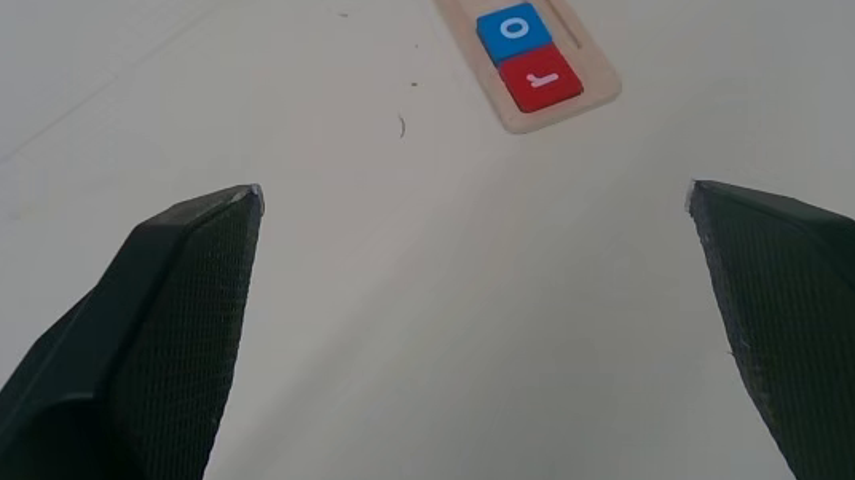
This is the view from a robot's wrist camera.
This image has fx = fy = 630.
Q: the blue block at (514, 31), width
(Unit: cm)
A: ~3.2 centimeters
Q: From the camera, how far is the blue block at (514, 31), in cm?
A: ~31.3 centimeters
